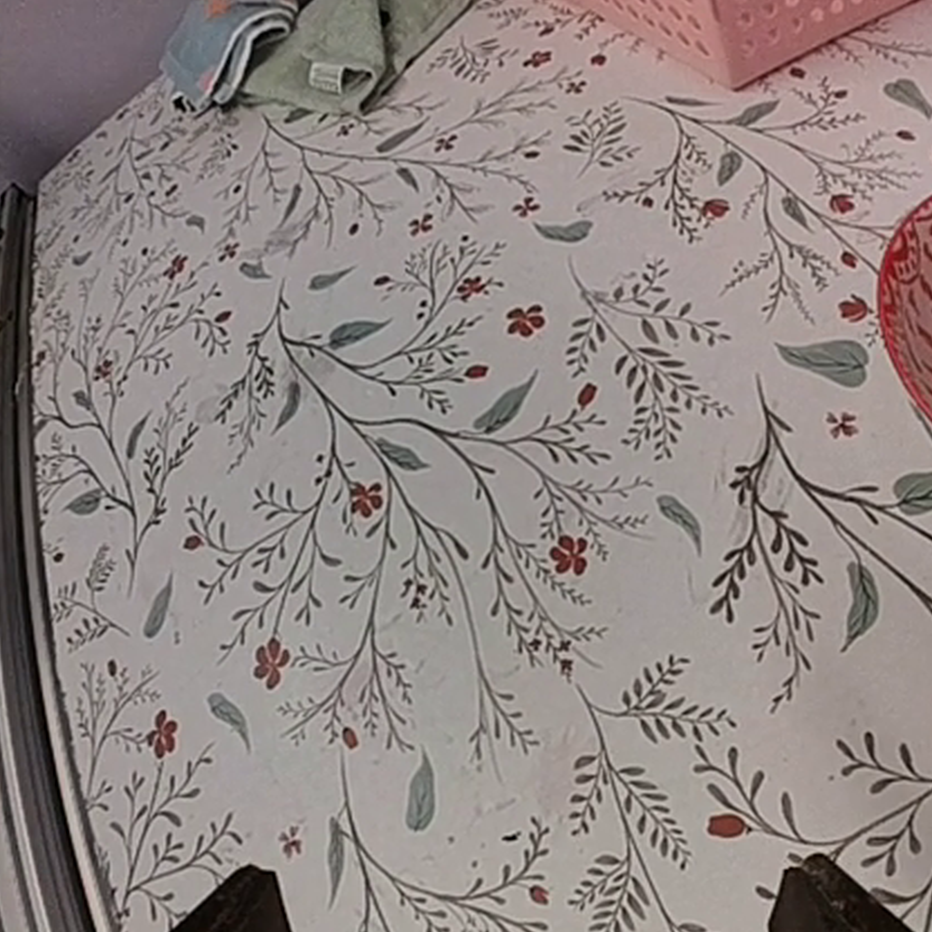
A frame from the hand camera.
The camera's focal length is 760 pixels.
Query: how much left or right till im lined up with the pink basket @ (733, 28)
Use a full sentence.
Result: The TCP must translate sideways to align with the pink basket, by 9.5cm right.
Query: fingertips to the pink basket, forward component along the gripper's pointing direction only? Use a full sentence.
Result: Measured along the approach axis, the fingertips are short of the pink basket by 28.7cm.
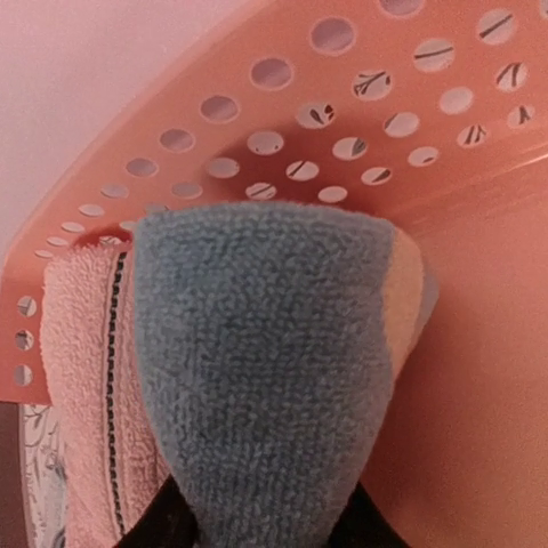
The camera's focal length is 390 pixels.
Query: how much left or right till im lined up with the pink towel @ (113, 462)
Use a full sentence.
Result: The TCP must translate sideways to align with the pink towel, by 4.3cm left.
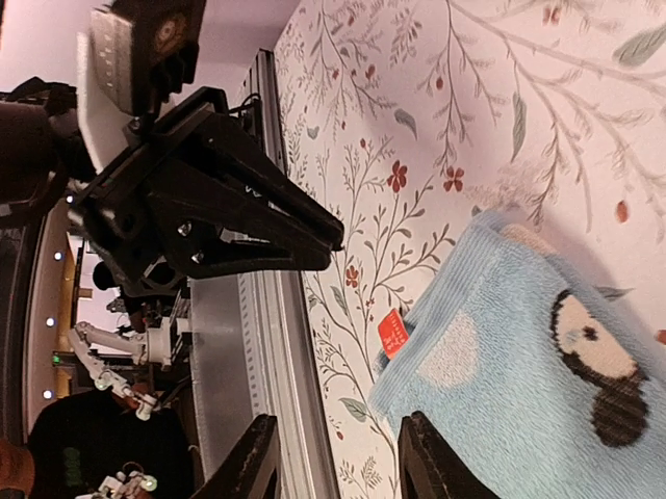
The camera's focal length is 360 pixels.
Query: how much left or right till im lined up with the small soft blue spotted towel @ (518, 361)
Use a full sentence.
Result: The TCP must translate sideways to align with the small soft blue spotted towel, by 7.3cm right.
